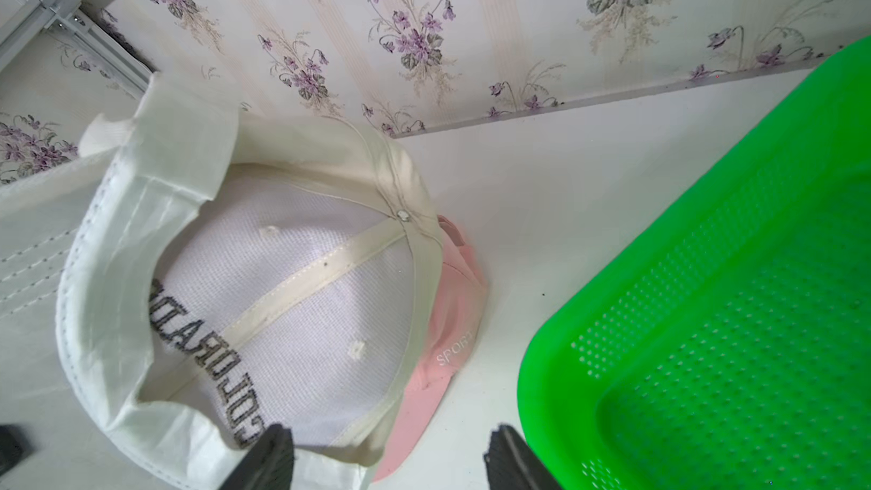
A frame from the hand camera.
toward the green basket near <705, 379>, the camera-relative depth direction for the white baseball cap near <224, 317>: farther
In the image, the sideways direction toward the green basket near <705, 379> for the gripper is right.
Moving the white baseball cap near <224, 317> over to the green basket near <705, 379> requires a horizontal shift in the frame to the right.
